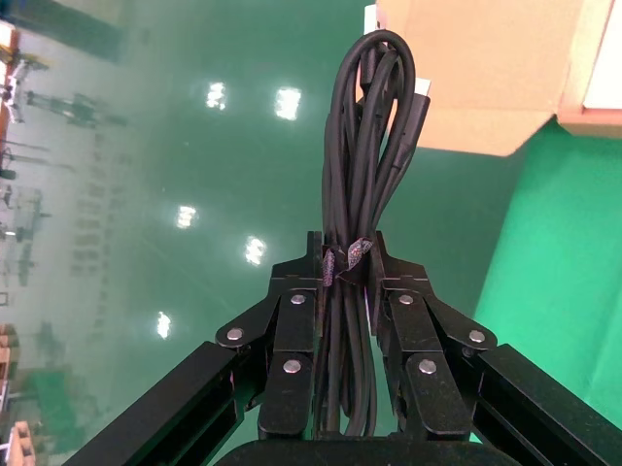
When you look at this photo, can you tell me which of the two, pixel (610, 186) or pixel (520, 377), is positioned farther away from the camera that took it? Pixel (610, 186) is the more distant one.
